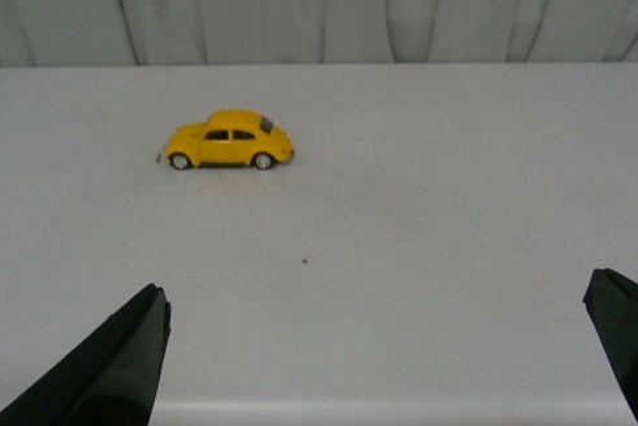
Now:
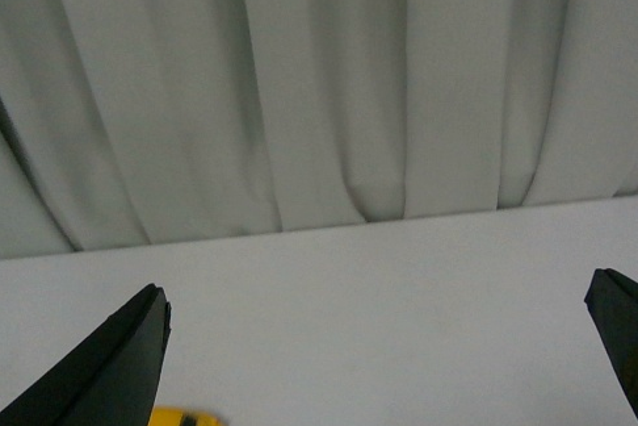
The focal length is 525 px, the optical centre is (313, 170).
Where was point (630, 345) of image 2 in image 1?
on the gripper
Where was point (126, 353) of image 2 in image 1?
on the gripper
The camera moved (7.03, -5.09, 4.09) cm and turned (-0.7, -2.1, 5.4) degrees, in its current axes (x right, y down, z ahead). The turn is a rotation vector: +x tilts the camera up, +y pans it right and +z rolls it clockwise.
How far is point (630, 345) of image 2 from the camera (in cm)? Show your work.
In image 1: it moves with the camera, so can't triangulate
Depth by eye ~ 8.8 cm
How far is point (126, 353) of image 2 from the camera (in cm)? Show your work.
In image 1: it moves with the camera, so can't triangulate
Depth by eye ~ 8.2 cm
